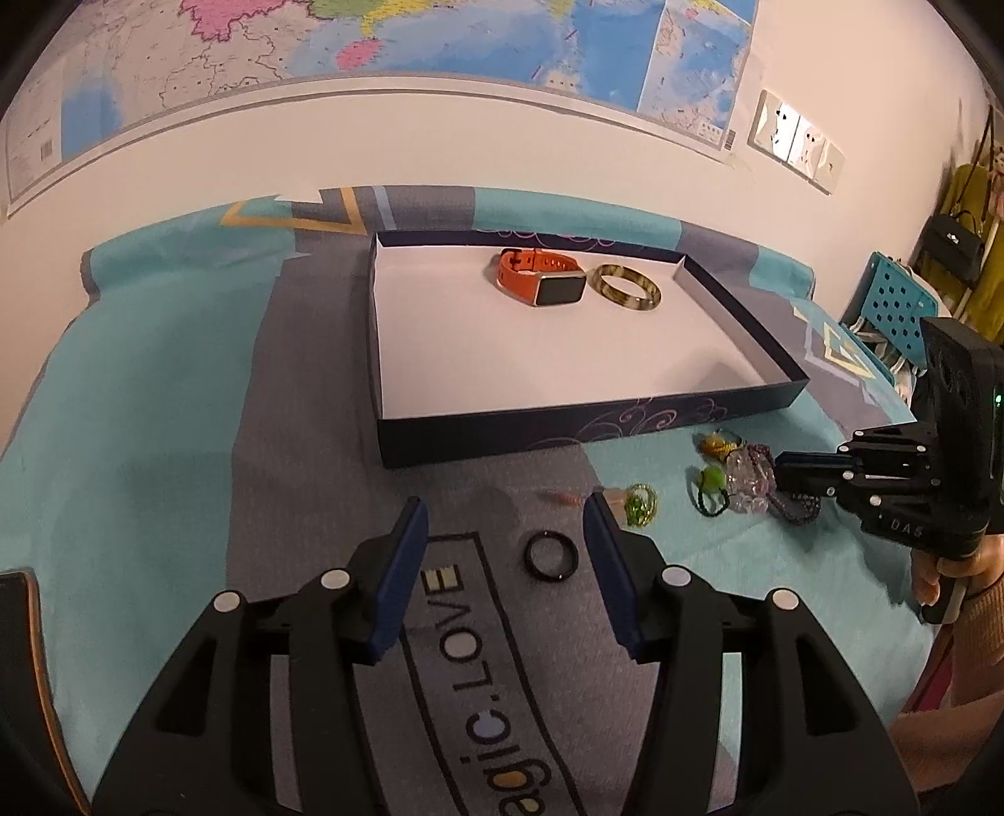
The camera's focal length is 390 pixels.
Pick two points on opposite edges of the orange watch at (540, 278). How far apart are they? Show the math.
Actual size ≈ 6.3 cm
Edge pixels: (498, 270), (584, 287)
Size in the image = √((584 − 498)² + (287 − 270)²) = 88 px
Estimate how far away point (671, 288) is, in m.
0.341
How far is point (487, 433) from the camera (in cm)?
15.9
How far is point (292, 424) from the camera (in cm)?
16.5
